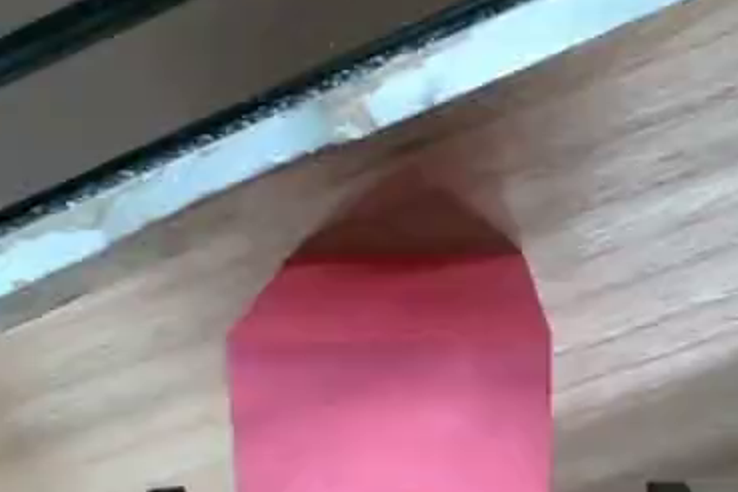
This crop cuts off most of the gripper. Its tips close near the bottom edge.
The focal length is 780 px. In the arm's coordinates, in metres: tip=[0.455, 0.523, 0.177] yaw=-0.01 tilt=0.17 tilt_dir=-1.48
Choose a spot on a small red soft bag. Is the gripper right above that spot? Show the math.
Small red soft bag: at (395, 437)
Where the gripper would land: (426, 488)
Offset right in the picture ≈ -0.004 m
Offset up in the picture ≈ 0.019 m
Picture right, in the arm's axes = (cos(yaw), sin(yaw)) = (cos(-0.01), sin(-0.01)) = (1.000, -0.010)
Picture up, in the arm's axes = (-sin(yaw), cos(yaw)) = (0.010, 1.000)
Move = offset right × picture right + offset up × picture up = -0.004 × (1.000, -0.010) + 0.019 × (0.010, 1.000) = (-0.004, 0.019) m
Goal = tip + move = (0.455, 0.523) + (-0.004, 0.019) = (0.451, 0.542) m
Length of the move = √((-0.004)² + 0.019²) = 0.019 m
Lined up (within 0.02 m)? 0.019 < 0.02, so yes
